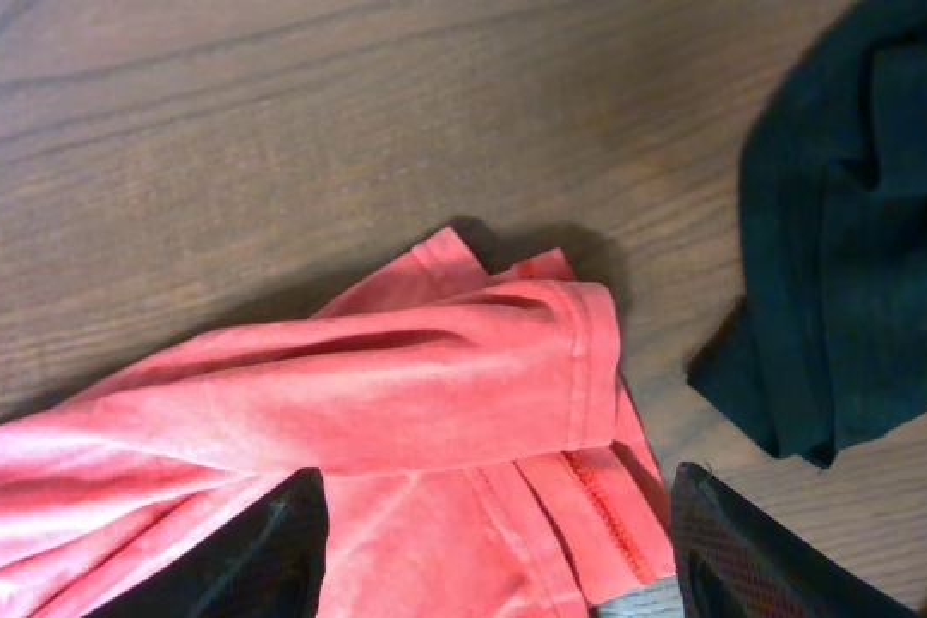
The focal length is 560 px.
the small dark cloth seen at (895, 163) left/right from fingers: Right by 12.9 cm
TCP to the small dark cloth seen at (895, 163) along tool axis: 11.0 cm
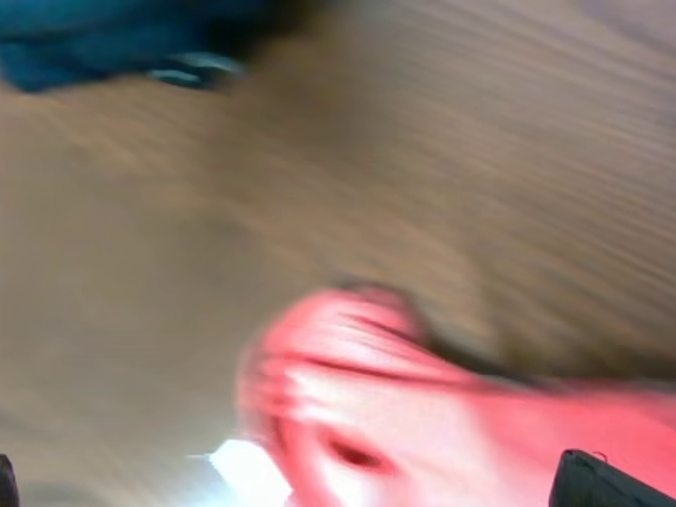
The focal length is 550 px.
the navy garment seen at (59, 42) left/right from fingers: Left by 15.3 cm
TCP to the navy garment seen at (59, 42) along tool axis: 33.5 cm
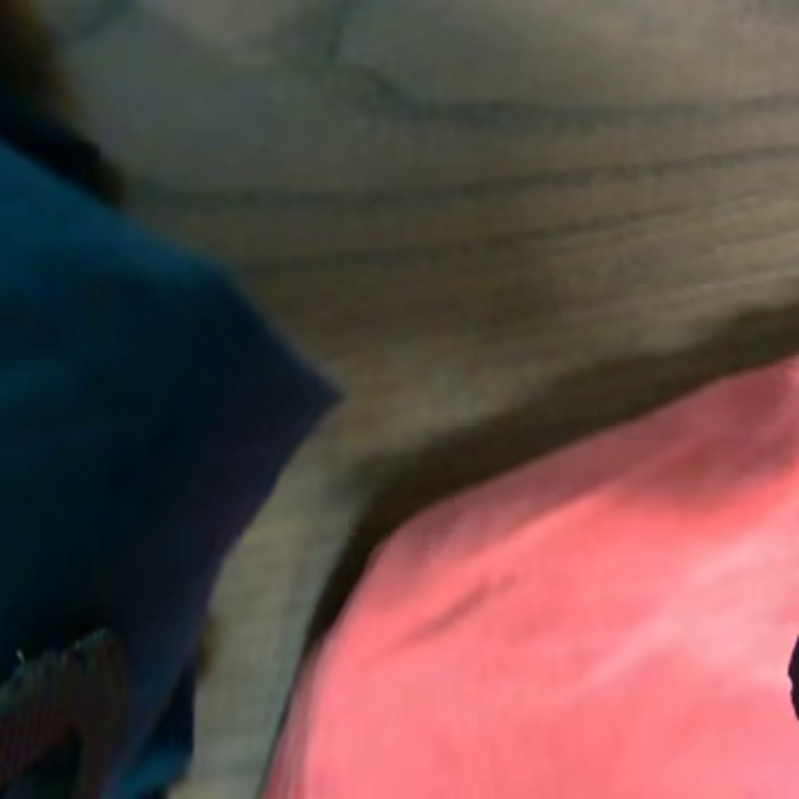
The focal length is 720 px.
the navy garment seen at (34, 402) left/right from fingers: Left by 5.4 cm
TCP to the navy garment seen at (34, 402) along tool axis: 1.2 cm
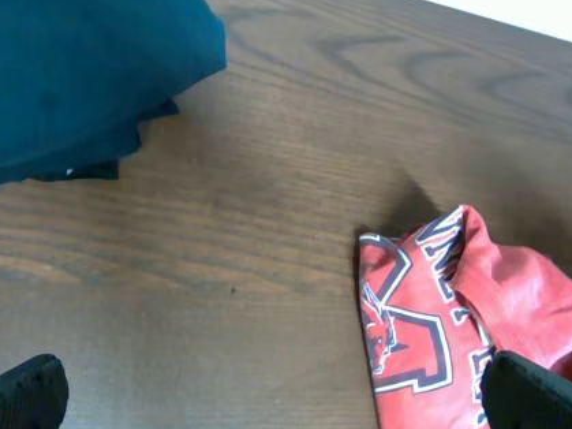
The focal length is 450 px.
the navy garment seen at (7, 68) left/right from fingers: Left by 14.6 cm
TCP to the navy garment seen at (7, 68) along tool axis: 17.9 cm
